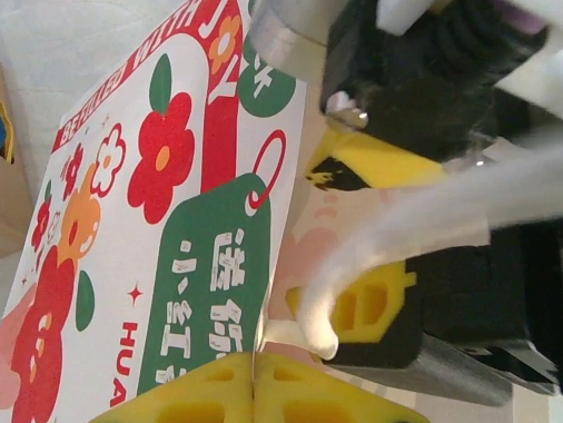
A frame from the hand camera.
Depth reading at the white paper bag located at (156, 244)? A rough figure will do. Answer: about 0.13 metres
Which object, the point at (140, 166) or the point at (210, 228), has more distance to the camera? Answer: the point at (140, 166)
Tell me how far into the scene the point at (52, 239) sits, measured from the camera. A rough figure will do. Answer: about 0.20 metres
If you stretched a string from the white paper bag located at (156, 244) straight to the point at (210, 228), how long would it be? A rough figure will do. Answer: about 0.03 metres
